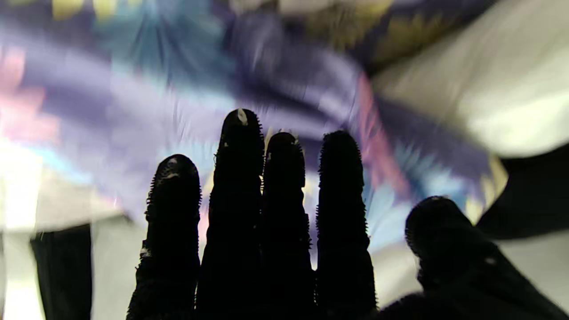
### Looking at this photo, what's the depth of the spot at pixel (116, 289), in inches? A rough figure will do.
24 in.

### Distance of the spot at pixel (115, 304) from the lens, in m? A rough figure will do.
0.61 m.

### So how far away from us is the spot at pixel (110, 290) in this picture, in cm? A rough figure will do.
61 cm.

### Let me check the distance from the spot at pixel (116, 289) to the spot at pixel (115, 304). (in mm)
41 mm.

